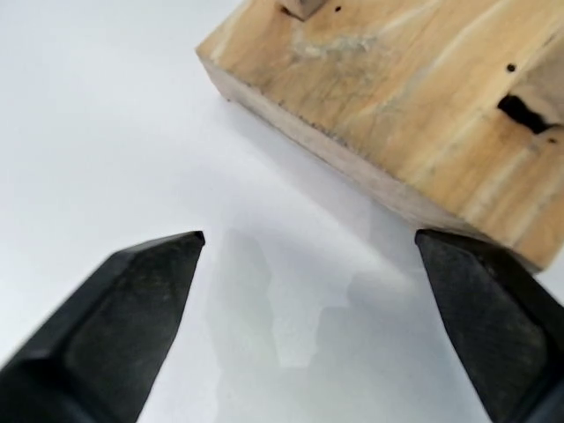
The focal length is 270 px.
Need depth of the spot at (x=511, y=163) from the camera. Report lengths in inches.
2.9 inches
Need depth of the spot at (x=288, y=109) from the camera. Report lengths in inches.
3.8 inches
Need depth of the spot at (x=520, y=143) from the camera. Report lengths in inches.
2.9 inches
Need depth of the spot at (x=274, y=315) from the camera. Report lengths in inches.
4.3 inches
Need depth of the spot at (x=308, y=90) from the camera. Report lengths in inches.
3.8 inches
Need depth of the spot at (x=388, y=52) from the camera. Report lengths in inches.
3.6 inches
